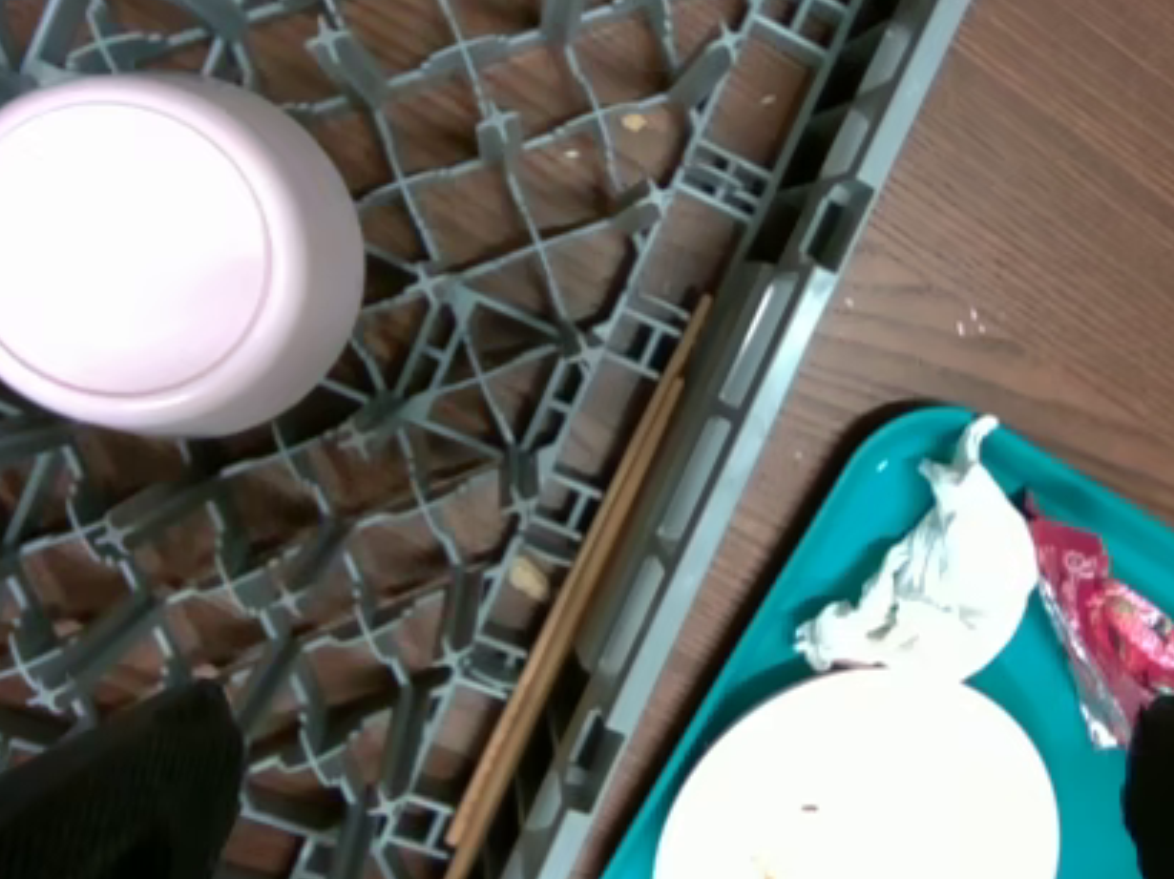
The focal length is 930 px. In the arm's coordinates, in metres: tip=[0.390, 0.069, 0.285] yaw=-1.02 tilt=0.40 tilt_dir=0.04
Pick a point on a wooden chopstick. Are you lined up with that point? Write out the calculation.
Wooden chopstick: at (491, 783)
Spot straight below the gripper: (541, 414)
Offset right in the image ≈ -0.022 m
Offset up in the image ≈ -0.149 m
Image right, in the arm's axes = (cos(yaw), sin(yaw)) = (cos(-1.02), sin(-1.02)) = (0.523, -0.852)
Image up, in the arm's axes = (-sin(yaw), cos(yaw)) = (0.852, 0.523)
Move = offset right × image right + offset up × image up = -0.022 × (0.523, -0.852) + (-0.149) × (0.852, 0.523) = (-0.138, -0.059) m
Target = tip + move = (0.390, 0.069) + (-0.138, -0.059) = (0.252, 0.010) m
Distance to move = √((-0.138)² + (-0.059)²) = 0.150 m
Lined up (within 0.02 m)? 0.150 ≥ 0.02, so no
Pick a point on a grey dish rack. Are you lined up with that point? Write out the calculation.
Grey dish rack: at (18, 576)
Spot straight below the gripper: (541, 414)
Offset right in the image ≈ -0.191 m
Offset up in the image ≈ -0.057 m
Image right, in the arm's axes = (cos(yaw), sin(yaw)) = (cos(-1.02), sin(-1.02)) = (0.523, -0.852)
Image up, in the arm's axes = (-sin(yaw), cos(yaw)) = (0.852, 0.523)
Move = offset right × image right + offset up × image up = -0.191 × (0.523, -0.852) + (-0.057) × (0.852, 0.523) = (-0.148, 0.133) m
Target = tip + move = (0.390, 0.069) + (-0.148, 0.133) = (0.242, 0.202) m
Distance to move = √((-0.148)² + 0.133²) = 0.199 m
Lined up (within 0.02 m)? 0.199 ≥ 0.02, so no
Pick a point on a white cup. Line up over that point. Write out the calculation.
White cup: at (147, 219)
Spot straight below the gripper: (541, 414)
Offset right in the image ≈ -0.113 m
Offset up in the image ≈ 0.067 m
Image right, in the arm's axes = (cos(yaw), sin(yaw)) = (cos(-1.02), sin(-1.02)) = (0.523, -0.852)
Image up, in the arm's axes = (-sin(yaw), cos(yaw)) = (0.852, 0.523)
Move = offset right × image right + offset up × image up = -0.113 × (0.523, -0.852) + 0.067 × (0.852, 0.523) = (-0.002, 0.131) m
Target = tip + move = (0.390, 0.069) + (-0.002, 0.131) = (0.388, 0.200) m
Distance to move = √((-0.002)² + 0.131²) = 0.131 m
Lined up before the move (within 0.02 m)? 0.131 ≥ 0.02, so no
